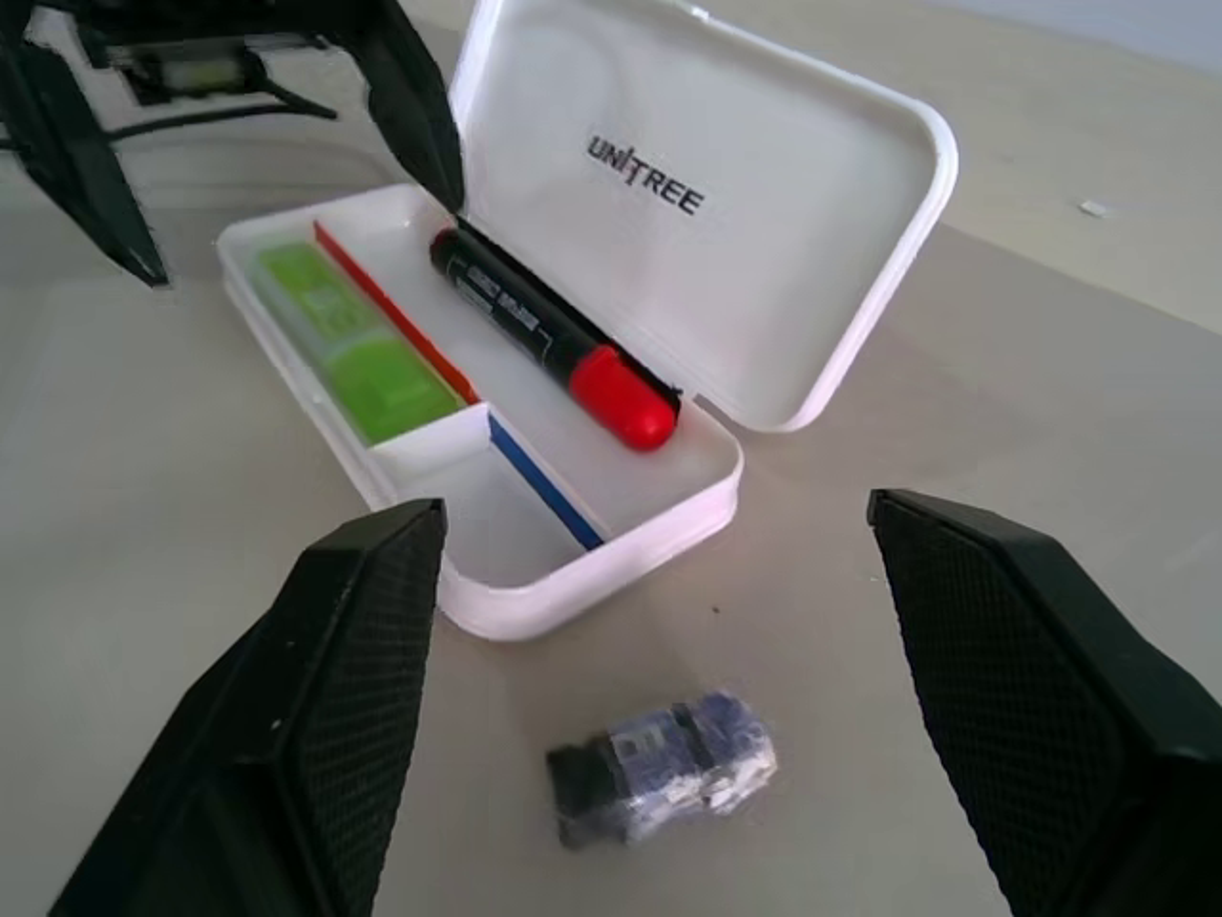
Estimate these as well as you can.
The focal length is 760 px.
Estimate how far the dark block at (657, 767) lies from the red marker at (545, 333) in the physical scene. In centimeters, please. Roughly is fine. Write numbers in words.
Fourteen centimetres
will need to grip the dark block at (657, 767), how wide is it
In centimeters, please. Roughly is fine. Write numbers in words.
Two centimetres
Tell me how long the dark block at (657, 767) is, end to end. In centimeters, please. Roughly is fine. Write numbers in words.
Four centimetres
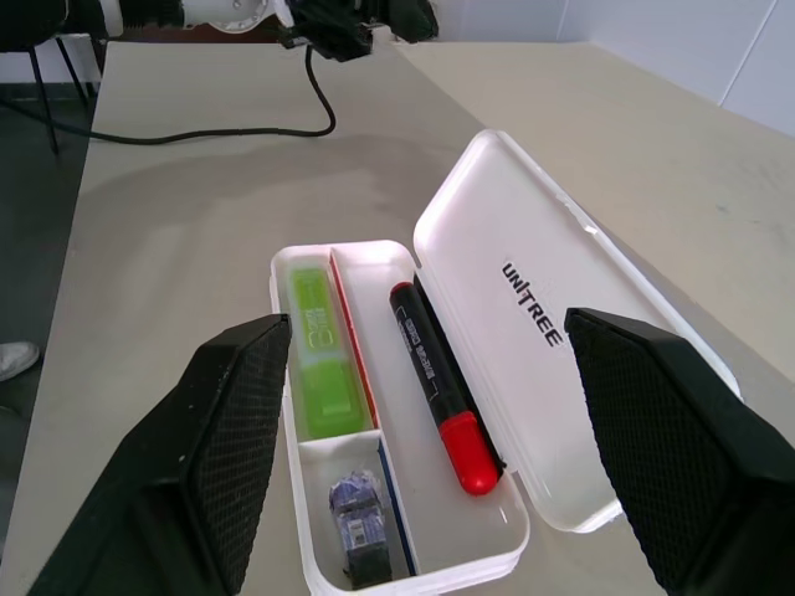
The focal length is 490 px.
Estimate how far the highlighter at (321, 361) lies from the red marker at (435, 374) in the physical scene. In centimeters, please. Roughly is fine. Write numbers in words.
Six centimetres
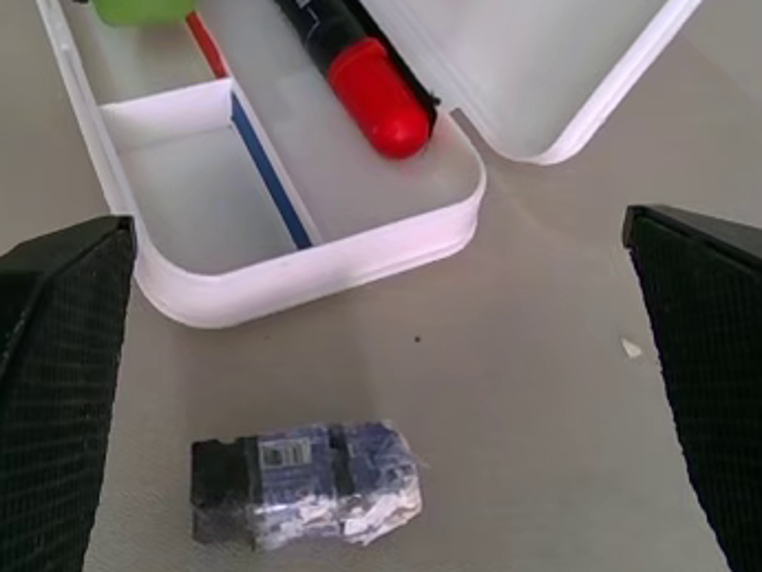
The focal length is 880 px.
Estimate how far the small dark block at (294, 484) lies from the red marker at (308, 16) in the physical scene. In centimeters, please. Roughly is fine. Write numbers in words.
Fourteen centimetres
